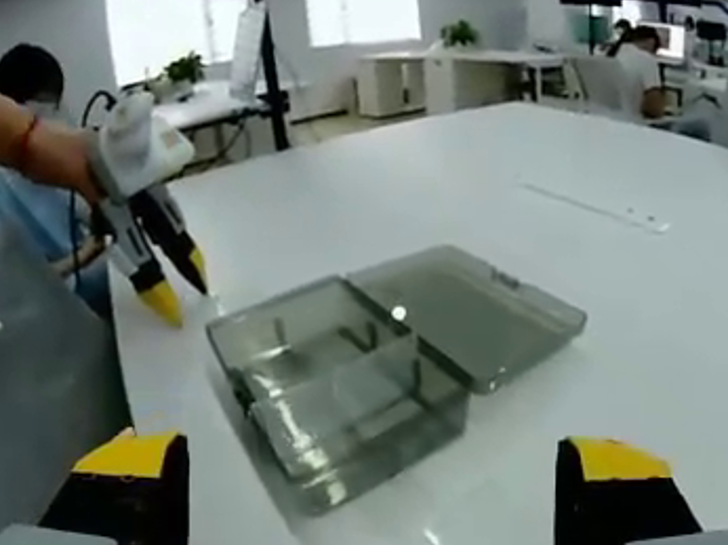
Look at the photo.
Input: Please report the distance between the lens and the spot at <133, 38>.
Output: 3825 mm
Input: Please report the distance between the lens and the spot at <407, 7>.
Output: 4994 mm
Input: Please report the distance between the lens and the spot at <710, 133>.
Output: 1732 mm
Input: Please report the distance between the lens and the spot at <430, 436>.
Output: 238 mm
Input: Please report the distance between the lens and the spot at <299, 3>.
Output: 4472 mm
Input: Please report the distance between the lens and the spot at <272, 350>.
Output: 346 mm
